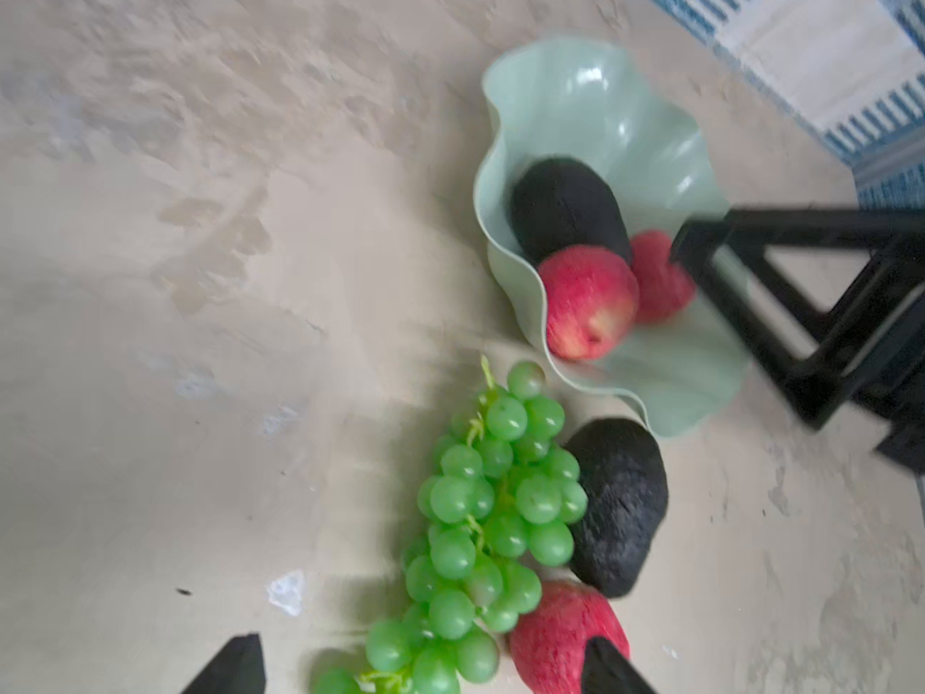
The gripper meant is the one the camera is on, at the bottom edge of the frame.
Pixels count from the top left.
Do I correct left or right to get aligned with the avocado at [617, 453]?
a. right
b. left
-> a.
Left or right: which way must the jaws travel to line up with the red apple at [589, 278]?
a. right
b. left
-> a.
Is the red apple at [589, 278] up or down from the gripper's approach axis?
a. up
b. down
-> a.
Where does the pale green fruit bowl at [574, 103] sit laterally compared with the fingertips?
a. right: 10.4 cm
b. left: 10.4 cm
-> a.
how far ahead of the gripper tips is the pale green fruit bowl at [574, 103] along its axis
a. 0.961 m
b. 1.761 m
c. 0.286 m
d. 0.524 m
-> c.
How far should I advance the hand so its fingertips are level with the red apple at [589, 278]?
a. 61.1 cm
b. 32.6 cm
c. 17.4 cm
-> c.
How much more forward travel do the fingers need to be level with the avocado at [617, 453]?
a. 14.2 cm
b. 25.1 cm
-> a.
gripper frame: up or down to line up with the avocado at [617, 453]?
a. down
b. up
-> a.
